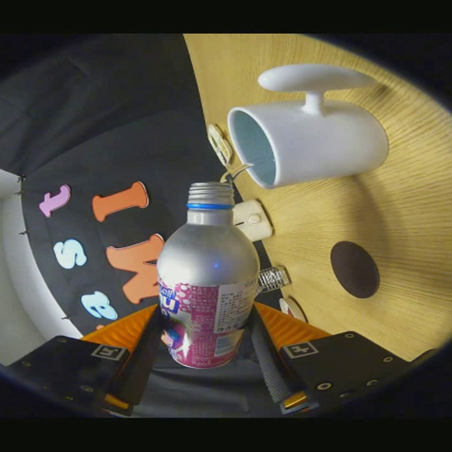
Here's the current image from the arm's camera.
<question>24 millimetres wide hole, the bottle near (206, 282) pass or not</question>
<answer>No.</answer>
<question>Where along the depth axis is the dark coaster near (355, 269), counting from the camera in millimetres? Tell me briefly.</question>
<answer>The dark coaster near (355, 269) sits 190 millimetres from the camera.</answer>
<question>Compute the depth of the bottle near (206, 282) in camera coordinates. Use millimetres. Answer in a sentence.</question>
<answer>By my estimate, the bottle near (206, 282) is 101 millimetres from the camera.</answer>
